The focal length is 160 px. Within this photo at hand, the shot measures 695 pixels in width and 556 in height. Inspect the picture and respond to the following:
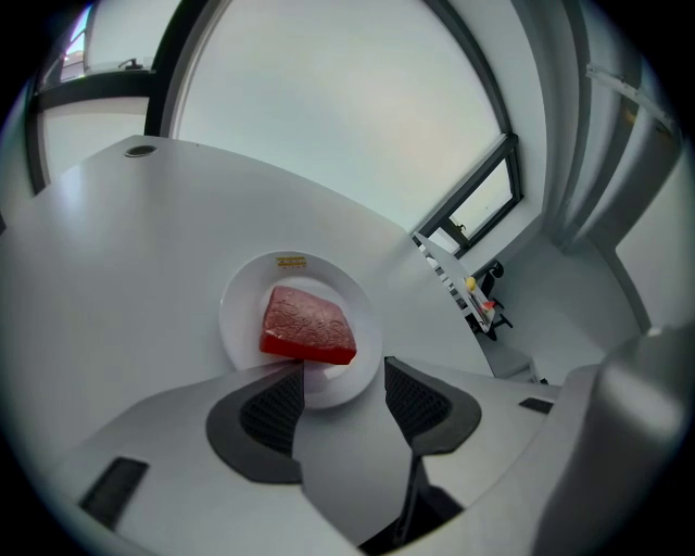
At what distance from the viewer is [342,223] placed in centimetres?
35.3

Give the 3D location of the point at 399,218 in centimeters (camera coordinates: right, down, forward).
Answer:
(36.7, -43.0, 110.6)

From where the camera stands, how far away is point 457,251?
1683 millimetres

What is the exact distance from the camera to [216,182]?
0.21m

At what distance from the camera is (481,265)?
4.907 ft

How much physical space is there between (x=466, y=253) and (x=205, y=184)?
2.13m

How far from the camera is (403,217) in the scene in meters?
1.11

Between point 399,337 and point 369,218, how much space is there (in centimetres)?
34.9

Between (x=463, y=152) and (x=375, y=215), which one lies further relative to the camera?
(x=463, y=152)

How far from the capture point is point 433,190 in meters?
0.97

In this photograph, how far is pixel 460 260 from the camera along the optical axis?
166.8cm

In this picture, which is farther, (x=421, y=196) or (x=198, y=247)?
(x=421, y=196)

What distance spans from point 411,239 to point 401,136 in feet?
1.87

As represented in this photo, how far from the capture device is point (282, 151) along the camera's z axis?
0.57 m

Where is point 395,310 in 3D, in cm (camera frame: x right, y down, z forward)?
(8.1, 5.3, 26.8)

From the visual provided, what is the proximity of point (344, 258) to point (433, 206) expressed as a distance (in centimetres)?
116.6

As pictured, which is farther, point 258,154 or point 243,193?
point 258,154
